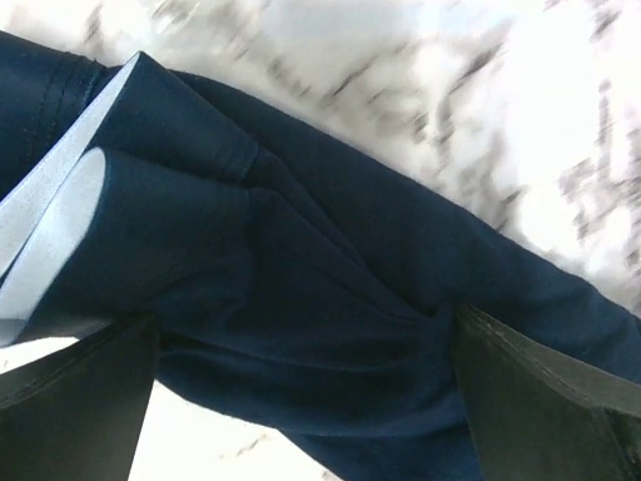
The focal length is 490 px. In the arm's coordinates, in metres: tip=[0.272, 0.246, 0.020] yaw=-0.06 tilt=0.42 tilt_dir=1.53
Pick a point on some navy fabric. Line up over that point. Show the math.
Navy fabric: at (303, 274)
Where the gripper would land: (302, 316)
Offset right in the image ≈ 0.001 m
Offset up in the image ≈ 0.020 m
Image right, in the arm's axes = (cos(yaw), sin(yaw)) = (cos(-0.06), sin(-0.06)) = (0.998, -0.060)
Image up, in the arm's axes = (-sin(yaw), cos(yaw)) = (0.060, 0.998)
Move = offset right × image right + offset up × image up = 0.001 × (0.998, -0.060) + 0.020 × (0.060, 0.998) = (0.002, 0.020) m
Goal = tip + move = (0.272, 0.246) + (0.002, 0.020) = (0.274, 0.266) m
Distance to move = √(0.002² + 0.020²) = 0.02010 m
Lined up already (within 0.02 m)? 0.02010 ≥ 0.02, so no
